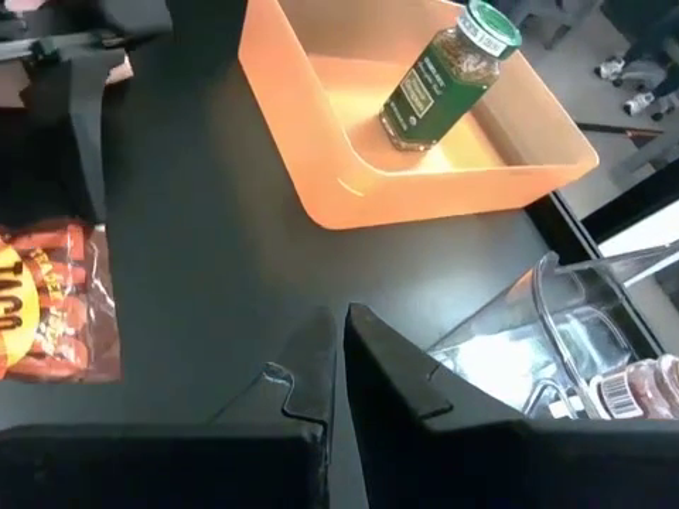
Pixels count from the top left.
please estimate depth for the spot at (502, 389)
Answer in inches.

The z-distance from the camera to the spot at (502, 389) is 11.5 inches.

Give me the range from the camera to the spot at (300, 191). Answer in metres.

Measured from the camera, the spot at (300, 191) is 0.292 metres away.

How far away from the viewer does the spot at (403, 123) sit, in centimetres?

The depth of the spot at (403, 123) is 36.3 centimetres.

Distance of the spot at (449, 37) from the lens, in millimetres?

From the lens, the spot at (449, 37) is about 324 millimetres away.

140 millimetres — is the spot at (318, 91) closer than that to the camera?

No

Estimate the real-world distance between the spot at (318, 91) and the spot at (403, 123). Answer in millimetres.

Between the spot at (318, 91) and the spot at (403, 123), the distance is 125 millimetres.

